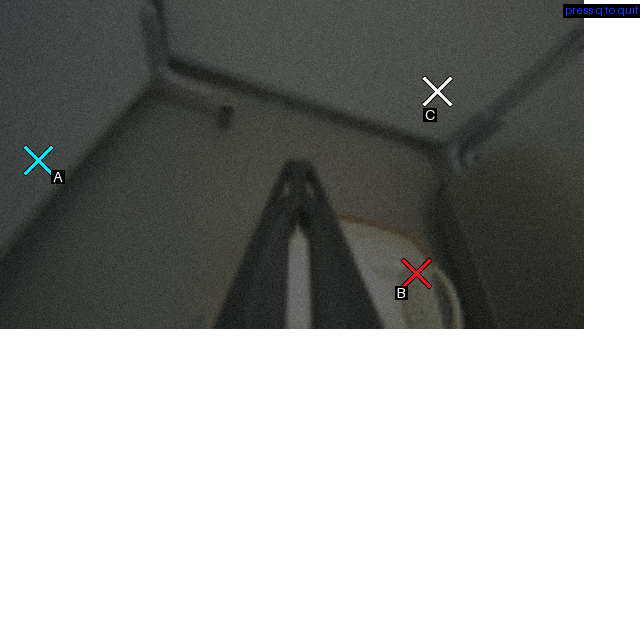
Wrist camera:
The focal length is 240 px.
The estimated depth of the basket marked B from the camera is 0.425 metres.
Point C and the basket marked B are 0.498 metres apart.
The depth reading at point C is 0.649 metres.
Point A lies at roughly 0.311 metres from the camera.
